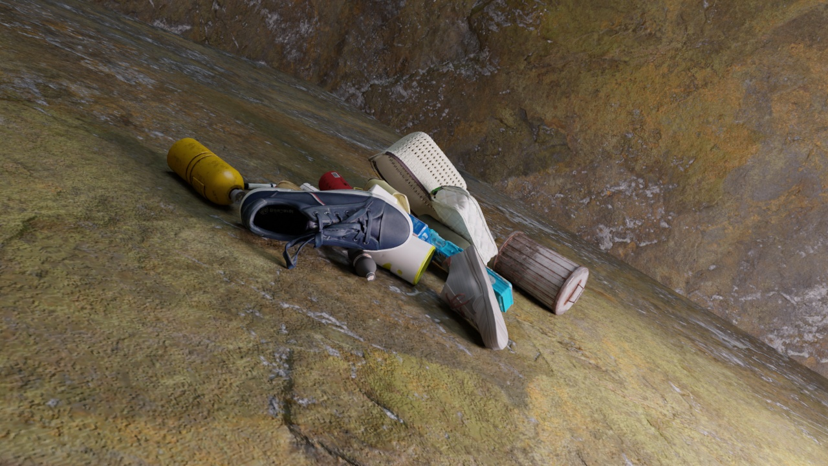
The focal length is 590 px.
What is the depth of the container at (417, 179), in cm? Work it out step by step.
Opposite edges: (377, 153), (438, 217)
Physical span ≈ 22.6 cm
Span in pixels = √((438 − 377)² + (217 − 153)²) = 88 px
Distance from the camera = focal length × physical span ÷ span in pixels = 590 × 22.6 ÷ 88 = 151.5 cm
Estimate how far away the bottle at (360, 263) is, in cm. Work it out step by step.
Opposite edges: (353, 249), (372, 280)
Physical span ≈ 6.5 cm
Span in pixels = √((372 − 353)² + (280 − 249)²) = 36 px
Distance from the camera = focal length × physical span ÷ span in pixels = 590 × 6.5 ÷ 36 = 106.5 cm
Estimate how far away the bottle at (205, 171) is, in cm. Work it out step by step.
Opposite edges: (167, 153), (232, 202)
Physical span ≈ 14.3 cm
Span in pixels = √((232 − 167)² + (202 − 153)²) = 81 px
Distance from the camera = focal length × physical span ÷ span in pixels = 590 × 14.3 ÷ 81 = 104.2 cm
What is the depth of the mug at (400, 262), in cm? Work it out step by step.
Opposite edges: (366, 251), (419, 280)
Physical span ≈ 11.4 cm
Span in pixels = √((419 − 366)² + (280 − 251)²) = 60 px
Distance from the camera = focal length × physical span ÷ span in pixels = 590 × 11.4 ÷ 60 = 112.1 cm
